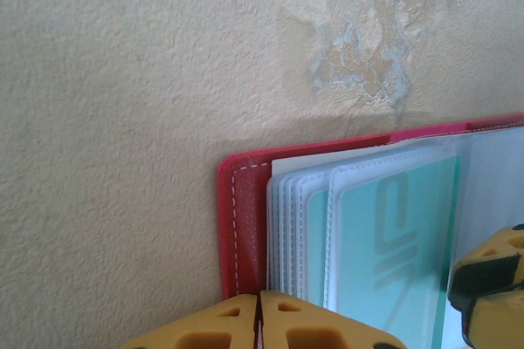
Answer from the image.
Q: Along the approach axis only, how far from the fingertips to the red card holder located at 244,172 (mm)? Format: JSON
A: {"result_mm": 7}
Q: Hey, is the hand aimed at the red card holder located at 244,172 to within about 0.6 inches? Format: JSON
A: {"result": false}
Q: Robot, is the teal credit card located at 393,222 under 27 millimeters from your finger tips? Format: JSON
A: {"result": false}
